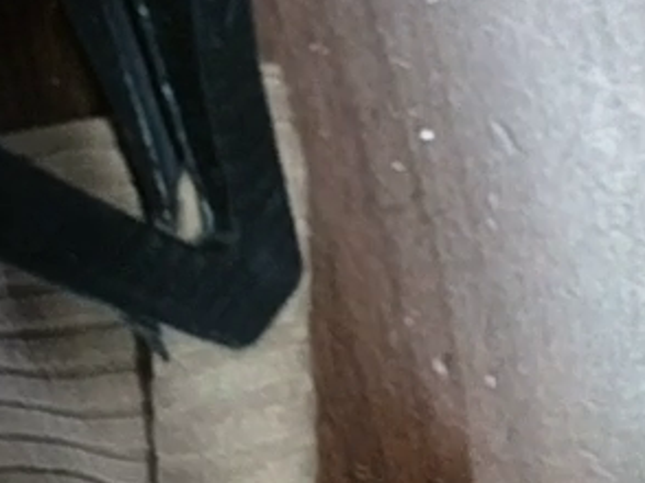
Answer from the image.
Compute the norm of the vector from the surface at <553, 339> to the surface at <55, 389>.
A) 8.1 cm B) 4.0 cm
A

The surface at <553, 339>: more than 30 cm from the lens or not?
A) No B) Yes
A

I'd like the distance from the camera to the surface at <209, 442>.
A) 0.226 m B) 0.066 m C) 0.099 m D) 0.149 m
C

